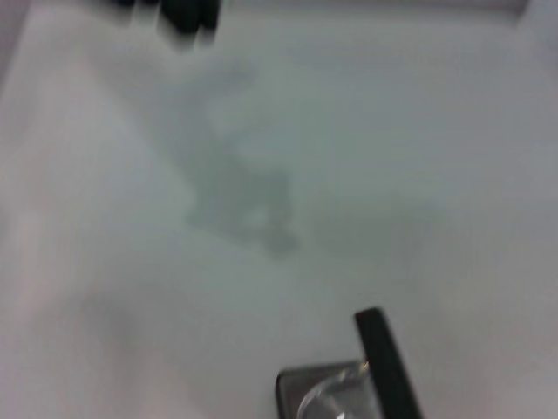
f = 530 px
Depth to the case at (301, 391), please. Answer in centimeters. 33.3 cm.
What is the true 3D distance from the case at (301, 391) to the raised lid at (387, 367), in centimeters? 9.0 cm.
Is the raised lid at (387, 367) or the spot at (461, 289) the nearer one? The raised lid at (387, 367).
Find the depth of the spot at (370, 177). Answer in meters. 0.480 m.
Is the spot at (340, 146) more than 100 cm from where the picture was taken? Nope.
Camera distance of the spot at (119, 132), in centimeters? 49.0 cm.
